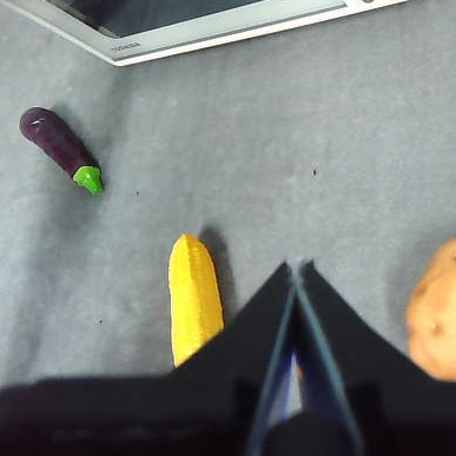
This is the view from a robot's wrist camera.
If the arm reached for the image centre instead of the purple eggplant, which way would it need to shift to reach the purple eggplant, left or right? -> Left
Is the x-value of the corn larger than that of the purple eggplant in the image? -> Yes
If rows were numbered upward starting from the bottom edge, which of the purple eggplant or the corn would be in a higher-numbered row? -> The purple eggplant
Would a line sliding down from the top of the photo reach the purple eggplant before the corn? -> Yes
